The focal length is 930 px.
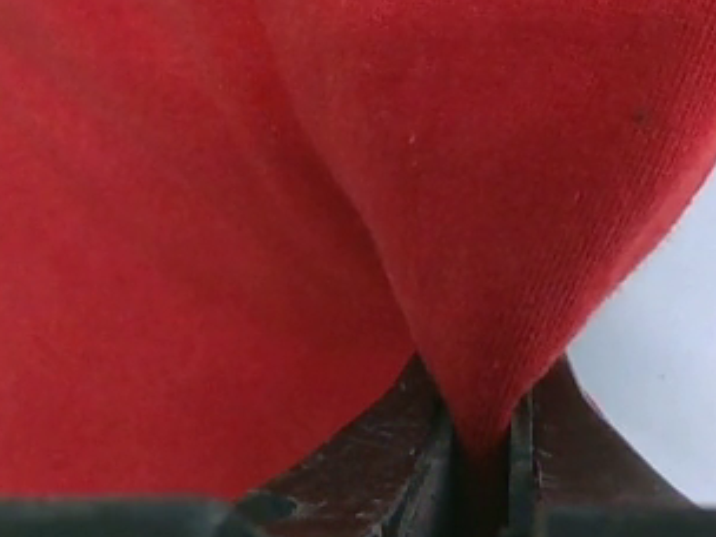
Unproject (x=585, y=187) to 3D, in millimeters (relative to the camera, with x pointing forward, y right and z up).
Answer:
(106, 26, 9)

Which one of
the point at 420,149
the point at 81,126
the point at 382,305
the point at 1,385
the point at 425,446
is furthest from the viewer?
the point at 1,385

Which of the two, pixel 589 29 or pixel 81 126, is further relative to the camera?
pixel 81 126

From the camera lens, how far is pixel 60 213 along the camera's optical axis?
0.204m

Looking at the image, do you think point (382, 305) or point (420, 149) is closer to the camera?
point (420, 149)

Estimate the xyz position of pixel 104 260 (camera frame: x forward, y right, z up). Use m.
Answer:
(0.198, -0.050, 0.002)

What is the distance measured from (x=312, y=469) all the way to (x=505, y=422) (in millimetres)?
23

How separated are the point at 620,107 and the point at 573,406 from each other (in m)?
0.035

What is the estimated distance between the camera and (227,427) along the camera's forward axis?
0.604 ft

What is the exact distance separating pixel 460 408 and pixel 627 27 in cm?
4.8

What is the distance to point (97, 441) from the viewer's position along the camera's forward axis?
201 millimetres

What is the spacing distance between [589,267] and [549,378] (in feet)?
0.049

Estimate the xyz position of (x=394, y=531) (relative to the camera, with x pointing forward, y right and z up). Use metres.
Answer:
(0.070, 0.003, -0.019)

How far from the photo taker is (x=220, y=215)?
17.3 centimetres

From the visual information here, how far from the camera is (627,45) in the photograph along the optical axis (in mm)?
103

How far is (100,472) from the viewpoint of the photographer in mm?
201

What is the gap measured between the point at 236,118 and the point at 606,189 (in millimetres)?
75

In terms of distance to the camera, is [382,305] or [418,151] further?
[382,305]

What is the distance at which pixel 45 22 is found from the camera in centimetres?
18.7

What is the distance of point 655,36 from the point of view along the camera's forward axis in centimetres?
10.1

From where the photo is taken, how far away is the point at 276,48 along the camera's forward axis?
14.6 centimetres

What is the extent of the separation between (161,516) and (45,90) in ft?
0.579

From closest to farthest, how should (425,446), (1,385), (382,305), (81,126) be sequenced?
(425,446) < (382,305) < (81,126) < (1,385)
